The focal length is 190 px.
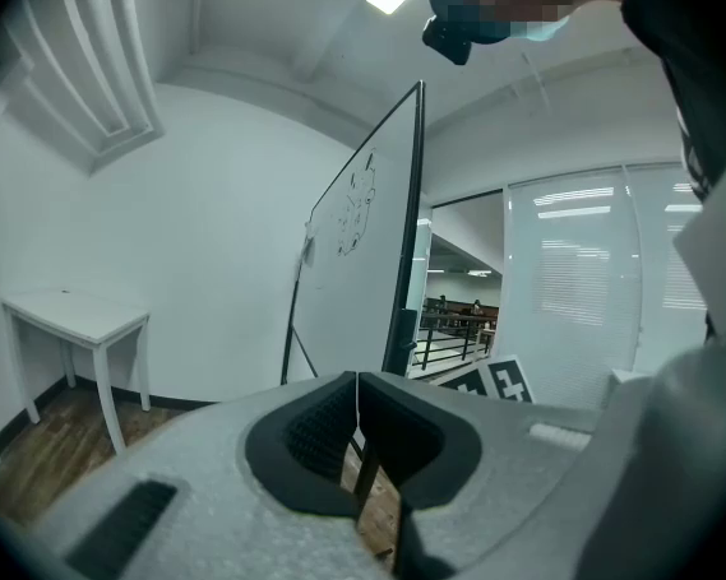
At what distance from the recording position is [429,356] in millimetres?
3185

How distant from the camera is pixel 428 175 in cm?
231.7

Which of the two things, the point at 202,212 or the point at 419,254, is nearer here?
the point at 202,212

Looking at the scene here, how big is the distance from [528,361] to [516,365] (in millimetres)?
1663

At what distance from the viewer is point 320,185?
147.9cm

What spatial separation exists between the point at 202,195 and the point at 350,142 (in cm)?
151.4

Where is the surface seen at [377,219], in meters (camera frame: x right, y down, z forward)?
(0.033, -0.160, 0.421)

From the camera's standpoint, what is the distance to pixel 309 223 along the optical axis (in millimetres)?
1416

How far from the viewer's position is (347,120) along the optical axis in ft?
5.477

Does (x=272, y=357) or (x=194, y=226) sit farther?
(x=272, y=357)

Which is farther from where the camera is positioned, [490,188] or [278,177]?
[490,188]

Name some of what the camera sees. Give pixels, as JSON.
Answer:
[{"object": "board", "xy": [356, 263]}]

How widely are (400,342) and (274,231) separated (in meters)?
1.354

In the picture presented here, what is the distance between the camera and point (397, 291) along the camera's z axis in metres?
0.312

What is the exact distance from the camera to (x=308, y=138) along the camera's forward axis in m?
1.371

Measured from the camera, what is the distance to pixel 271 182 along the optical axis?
49.55 inches

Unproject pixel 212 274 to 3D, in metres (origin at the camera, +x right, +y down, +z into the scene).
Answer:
(-1.033, -0.096, 1.114)

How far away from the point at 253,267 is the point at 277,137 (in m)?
1.097
